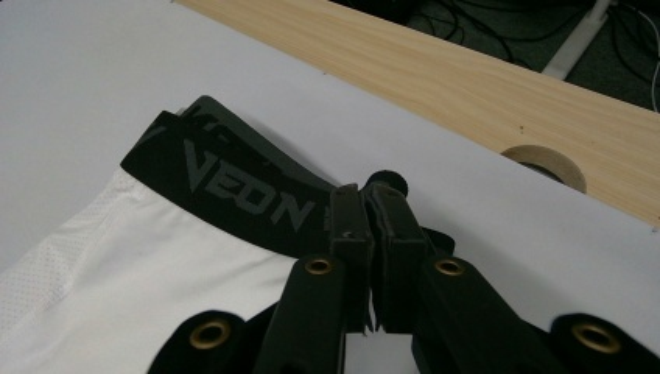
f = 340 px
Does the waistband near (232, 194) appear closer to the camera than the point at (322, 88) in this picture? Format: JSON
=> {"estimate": true}
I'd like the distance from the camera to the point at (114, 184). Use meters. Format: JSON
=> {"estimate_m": 0.207}
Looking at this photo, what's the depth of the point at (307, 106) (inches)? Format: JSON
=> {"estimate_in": 8.8}
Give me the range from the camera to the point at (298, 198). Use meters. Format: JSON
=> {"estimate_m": 0.155}
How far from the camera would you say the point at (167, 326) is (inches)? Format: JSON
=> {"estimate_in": 6.1}
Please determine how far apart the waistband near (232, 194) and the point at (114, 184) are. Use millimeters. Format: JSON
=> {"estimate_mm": 104}
